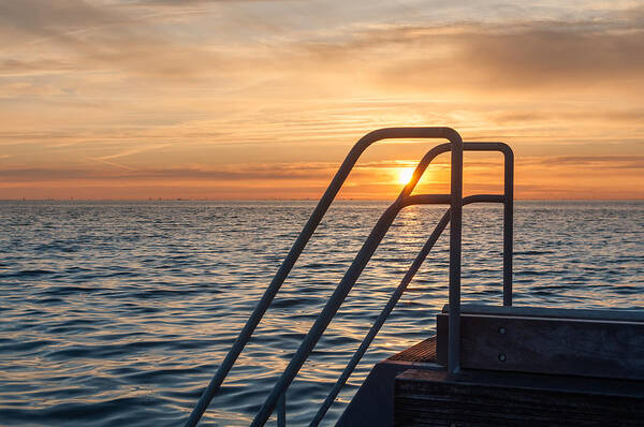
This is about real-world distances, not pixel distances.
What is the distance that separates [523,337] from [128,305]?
13.4 metres

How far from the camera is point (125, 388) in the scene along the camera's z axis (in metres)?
8.19

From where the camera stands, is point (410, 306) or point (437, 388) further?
point (410, 306)

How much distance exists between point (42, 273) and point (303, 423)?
703 inches

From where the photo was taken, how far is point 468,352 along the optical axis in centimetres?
265

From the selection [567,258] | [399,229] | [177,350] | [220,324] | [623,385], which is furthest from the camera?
[399,229]

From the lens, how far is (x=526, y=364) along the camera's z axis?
8.44ft

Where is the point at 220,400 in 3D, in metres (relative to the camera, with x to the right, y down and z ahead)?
(-1.05, 1.94, 7.70)

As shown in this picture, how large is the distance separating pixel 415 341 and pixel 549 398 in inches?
315

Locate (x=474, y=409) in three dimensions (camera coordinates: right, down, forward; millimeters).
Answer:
(518, 663, 2520)

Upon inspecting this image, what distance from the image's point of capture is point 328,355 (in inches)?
376

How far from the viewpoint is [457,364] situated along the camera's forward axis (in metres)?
2.67

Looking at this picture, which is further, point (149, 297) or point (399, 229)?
point (399, 229)

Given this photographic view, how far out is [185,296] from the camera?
16.6m

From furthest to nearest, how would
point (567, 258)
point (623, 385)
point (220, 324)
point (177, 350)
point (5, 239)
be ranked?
point (5, 239) > point (567, 258) > point (220, 324) > point (177, 350) > point (623, 385)

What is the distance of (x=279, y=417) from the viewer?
3160 mm

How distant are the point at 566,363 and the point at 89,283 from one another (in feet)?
59.7

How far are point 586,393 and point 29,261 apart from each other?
1089 inches

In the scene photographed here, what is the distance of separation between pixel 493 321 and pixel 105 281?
1861 centimetres

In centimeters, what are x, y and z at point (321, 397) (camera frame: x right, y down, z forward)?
(-1, 191, 771)

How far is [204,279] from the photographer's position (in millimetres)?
20594

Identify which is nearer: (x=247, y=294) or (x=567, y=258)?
(x=247, y=294)

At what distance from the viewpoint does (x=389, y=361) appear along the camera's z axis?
3486 millimetres
